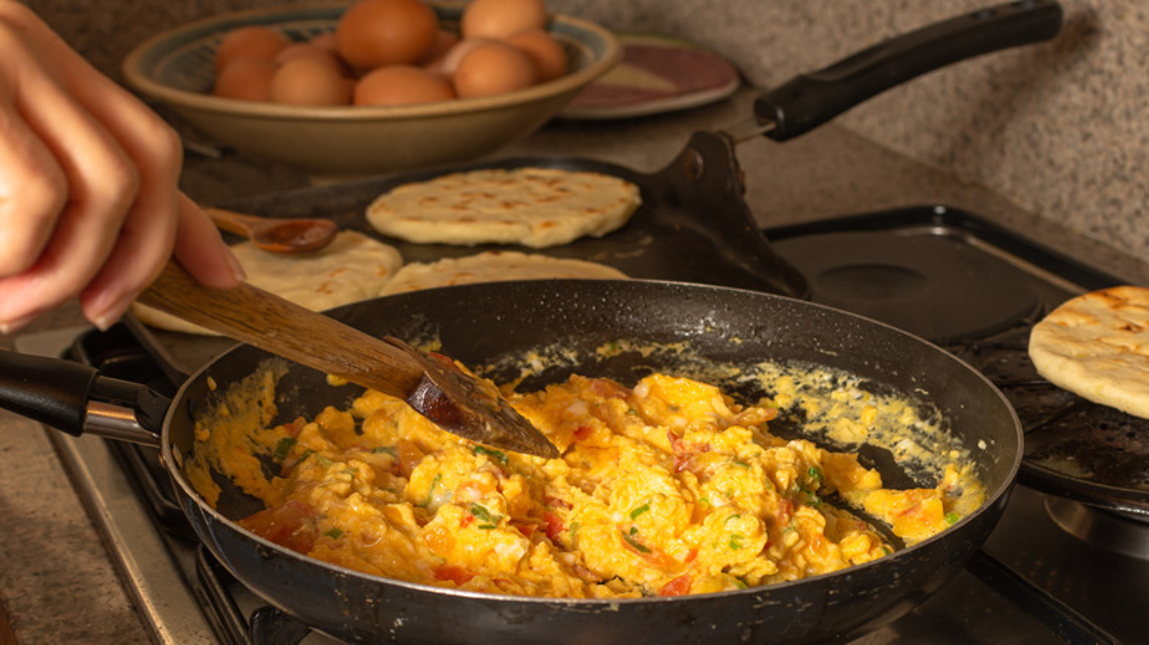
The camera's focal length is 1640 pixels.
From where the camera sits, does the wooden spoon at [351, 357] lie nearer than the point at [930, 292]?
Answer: Yep.
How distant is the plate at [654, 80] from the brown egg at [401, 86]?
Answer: 264mm.
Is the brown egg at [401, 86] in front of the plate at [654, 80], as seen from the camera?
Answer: Yep.
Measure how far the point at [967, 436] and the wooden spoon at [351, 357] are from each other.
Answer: 231mm.
